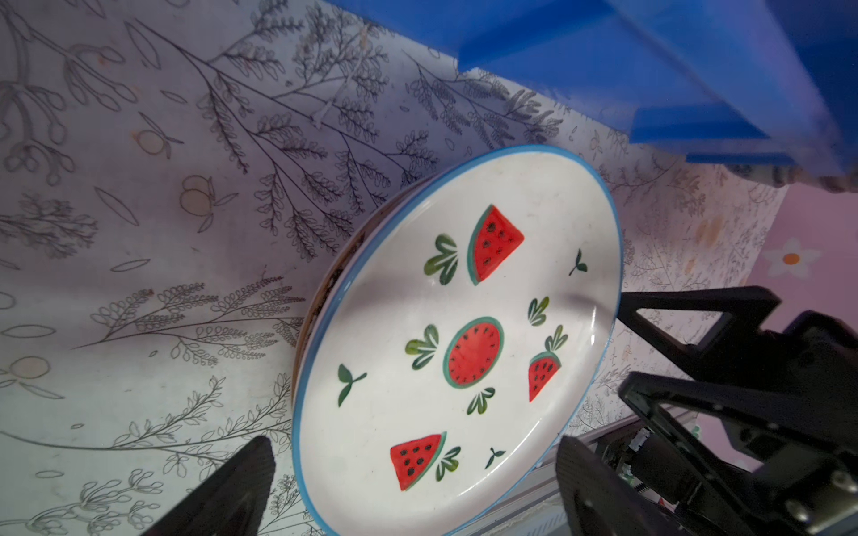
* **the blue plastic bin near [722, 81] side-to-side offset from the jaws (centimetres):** right: 9
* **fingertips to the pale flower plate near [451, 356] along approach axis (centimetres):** 6
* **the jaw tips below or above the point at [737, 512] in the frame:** above
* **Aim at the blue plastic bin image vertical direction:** up
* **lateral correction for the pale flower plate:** right
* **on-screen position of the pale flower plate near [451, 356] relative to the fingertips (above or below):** above
